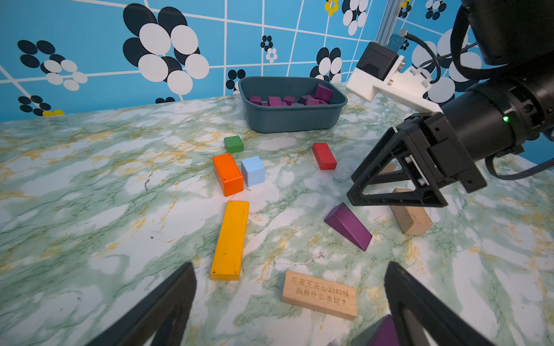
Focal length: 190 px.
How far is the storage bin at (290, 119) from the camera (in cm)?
41.0
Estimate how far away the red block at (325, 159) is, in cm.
38.0
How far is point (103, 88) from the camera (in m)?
0.408
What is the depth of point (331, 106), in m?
0.417
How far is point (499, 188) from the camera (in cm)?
38.5
